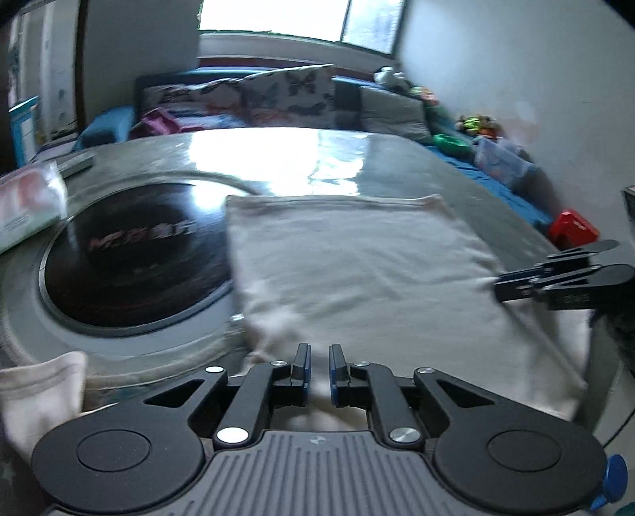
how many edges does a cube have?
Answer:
12 edges
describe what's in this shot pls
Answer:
A black two-jaw gripper faces a pale cloth on a shiny table with a round dark panel, with a second gripper at the right and a cushioned sofa by the window behind.
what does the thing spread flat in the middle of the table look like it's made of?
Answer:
Woven fabric
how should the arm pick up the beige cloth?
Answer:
Pinch it gently at an edge or corner and lift slowly so it doesn't bunch up.
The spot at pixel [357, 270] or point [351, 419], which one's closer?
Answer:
point [351, 419]
